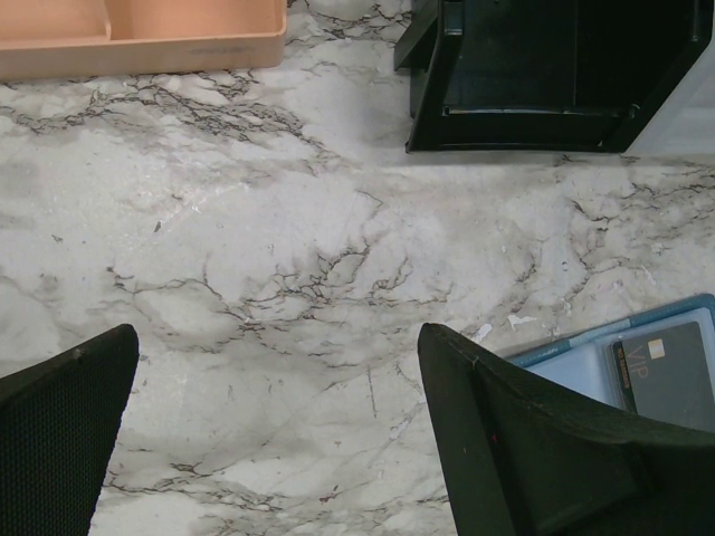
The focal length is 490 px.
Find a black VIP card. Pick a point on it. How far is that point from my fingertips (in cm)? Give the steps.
Where the fingertips would meet: at (278, 334), depth ~ 14.9 cm
Black VIP card: at (660, 356), depth ~ 28.9 cm
Ahead = object depth - fingertip depth = 28.9 - 14.9 = 14.0 cm
Right of the fingertips ~ 22.4 cm
Down from the fingertips ~ 3.1 cm
Total distance = sqrt(ahead**2 + right**2 + down**2) = sqrt(14.0**2 + 22.4**2 + 3.1**2) = 26.6 cm
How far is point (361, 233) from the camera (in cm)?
28.1
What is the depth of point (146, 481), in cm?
28.2
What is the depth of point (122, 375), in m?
0.135
